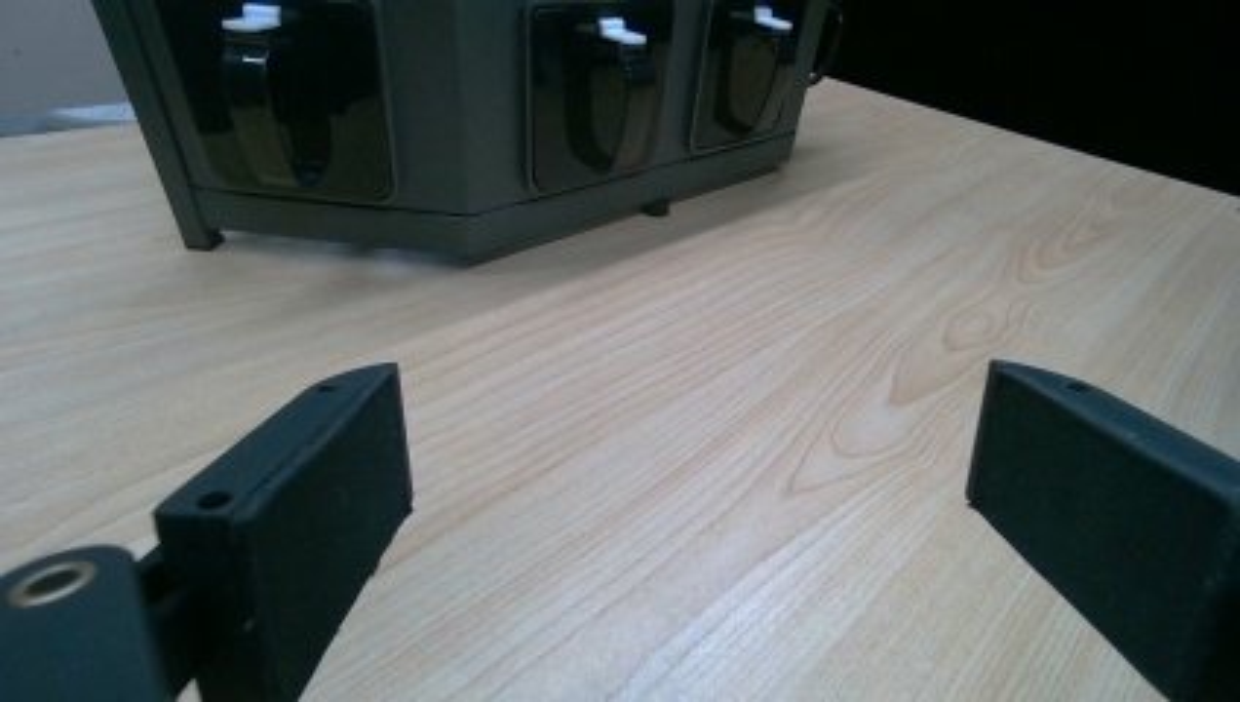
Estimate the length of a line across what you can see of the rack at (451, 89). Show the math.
Real size ≈ 37.1 cm
Edges: (141, 128), (796, 128)
Apparent size = 796 - 141 = 655 px
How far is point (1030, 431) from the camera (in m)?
0.088
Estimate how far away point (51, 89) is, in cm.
134.3
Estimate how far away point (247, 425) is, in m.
0.219
